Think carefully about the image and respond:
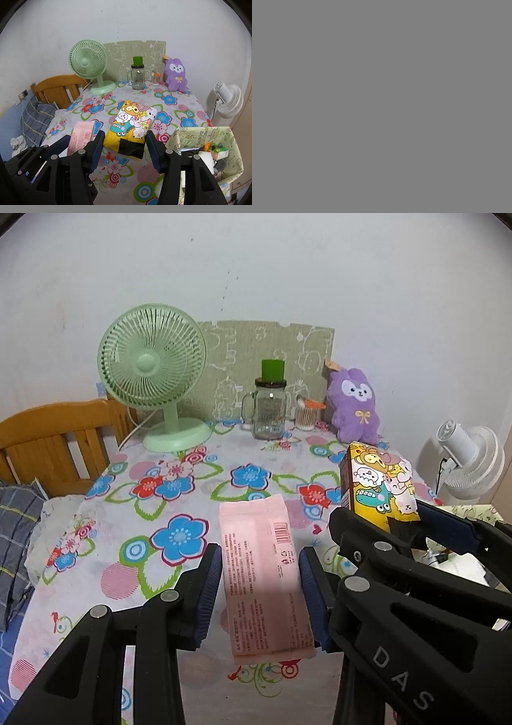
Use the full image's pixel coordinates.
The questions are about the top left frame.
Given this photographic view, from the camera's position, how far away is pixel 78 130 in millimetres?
140

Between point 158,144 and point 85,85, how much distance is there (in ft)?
2.379

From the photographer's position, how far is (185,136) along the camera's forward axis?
192mm

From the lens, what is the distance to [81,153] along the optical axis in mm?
72

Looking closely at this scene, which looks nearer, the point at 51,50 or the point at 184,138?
the point at 184,138

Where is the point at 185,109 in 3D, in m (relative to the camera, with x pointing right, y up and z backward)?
(0.268, -0.007, -0.374)

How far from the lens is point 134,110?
0.128 meters

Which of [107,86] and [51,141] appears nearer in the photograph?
[51,141]

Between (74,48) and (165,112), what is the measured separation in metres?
0.516

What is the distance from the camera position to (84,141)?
129mm

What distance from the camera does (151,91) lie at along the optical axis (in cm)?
52.6

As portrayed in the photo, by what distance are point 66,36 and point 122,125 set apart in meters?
0.806

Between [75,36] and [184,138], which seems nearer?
[184,138]

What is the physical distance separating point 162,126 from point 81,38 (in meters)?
0.730

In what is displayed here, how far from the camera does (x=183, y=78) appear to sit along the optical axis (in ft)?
1.536

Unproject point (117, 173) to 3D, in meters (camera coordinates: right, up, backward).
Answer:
(-0.020, -0.169, -0.211)

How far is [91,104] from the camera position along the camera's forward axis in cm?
47.8

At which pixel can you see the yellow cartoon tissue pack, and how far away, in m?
(131, 124), 0.116 m
